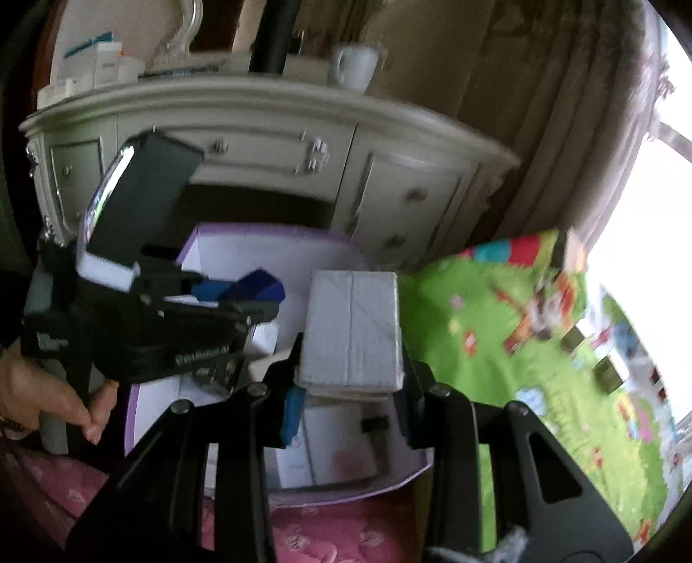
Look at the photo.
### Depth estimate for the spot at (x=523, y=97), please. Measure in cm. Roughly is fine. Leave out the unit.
44

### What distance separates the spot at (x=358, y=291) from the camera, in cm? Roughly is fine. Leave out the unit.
10

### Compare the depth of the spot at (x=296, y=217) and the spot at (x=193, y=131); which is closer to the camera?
spot at (x=193, y=131)

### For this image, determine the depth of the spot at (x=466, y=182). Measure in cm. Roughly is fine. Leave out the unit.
50

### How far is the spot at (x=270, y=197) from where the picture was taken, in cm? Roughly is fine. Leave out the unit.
57

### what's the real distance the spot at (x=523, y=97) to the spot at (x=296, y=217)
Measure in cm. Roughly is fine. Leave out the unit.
64

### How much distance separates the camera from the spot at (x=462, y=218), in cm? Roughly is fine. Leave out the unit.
56

